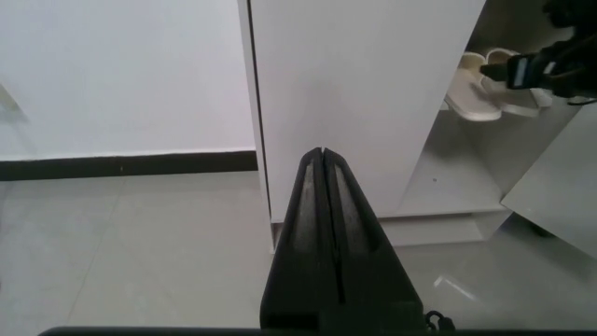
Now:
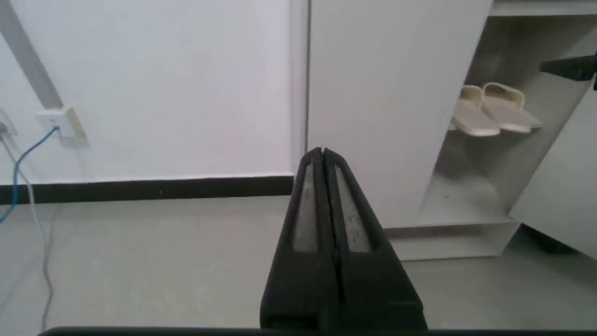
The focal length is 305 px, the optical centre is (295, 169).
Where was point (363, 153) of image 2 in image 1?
[330, 142]
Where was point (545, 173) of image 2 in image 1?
[548, 162]
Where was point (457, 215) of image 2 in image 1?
[444, 202]
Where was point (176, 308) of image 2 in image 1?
[134, 300]
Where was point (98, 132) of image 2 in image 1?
[33, 104]
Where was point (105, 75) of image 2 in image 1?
[25, 35]
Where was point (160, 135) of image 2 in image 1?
[108, 108]
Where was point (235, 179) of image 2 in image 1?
[201, 156]
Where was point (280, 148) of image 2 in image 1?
[248, 122]
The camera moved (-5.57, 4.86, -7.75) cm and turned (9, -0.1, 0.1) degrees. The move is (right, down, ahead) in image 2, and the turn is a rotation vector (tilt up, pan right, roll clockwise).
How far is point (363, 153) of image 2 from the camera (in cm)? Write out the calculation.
In image 1: (330, 142)
Lens distortion: small
Without the rotation = (330, 142) rotated by (-9, 0.1, -0.1) degrees = (330, 190)
Parallax in y = 190 - 153 = 37 px
Pixels from centre = 190 - 169 = 21 px
Depth = (focal length * move down - pixels from centre * move ahead) / parallax = (305 * 4.86 - 21 * (-7.75)) / 37 = (1482.3 - (-162.75)) / 37 = 1645.05 / 37 = 44.5 cm
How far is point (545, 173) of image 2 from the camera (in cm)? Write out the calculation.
In image 1: (548, 162)
Lens distortion: too large to triangulate
Estimated depth: about 48.6 cm
